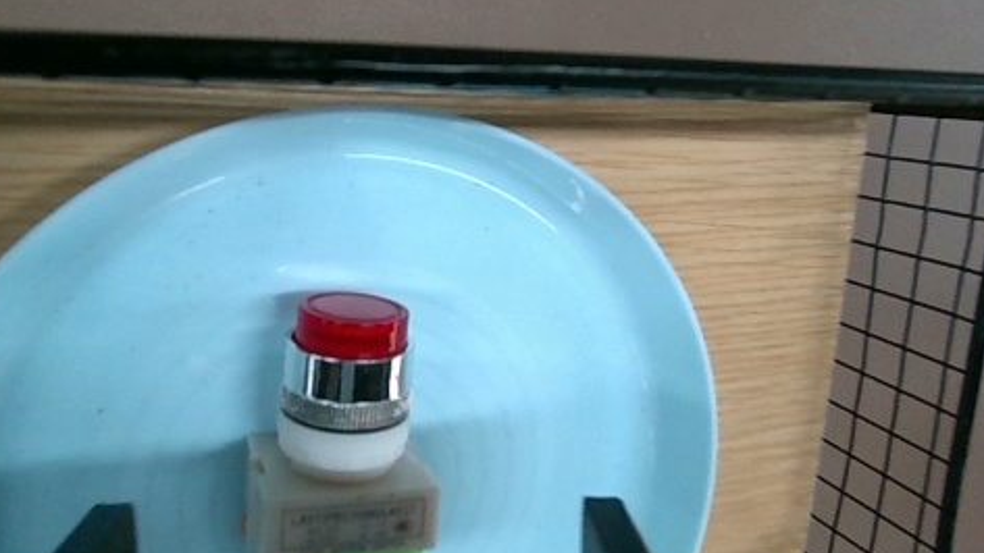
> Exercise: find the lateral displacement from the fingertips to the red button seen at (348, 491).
Left: 3 millimeters
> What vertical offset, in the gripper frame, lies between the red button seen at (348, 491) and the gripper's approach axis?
Up: 7 millimeters
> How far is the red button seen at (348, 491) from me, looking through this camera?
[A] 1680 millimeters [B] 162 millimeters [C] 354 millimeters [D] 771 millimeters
B
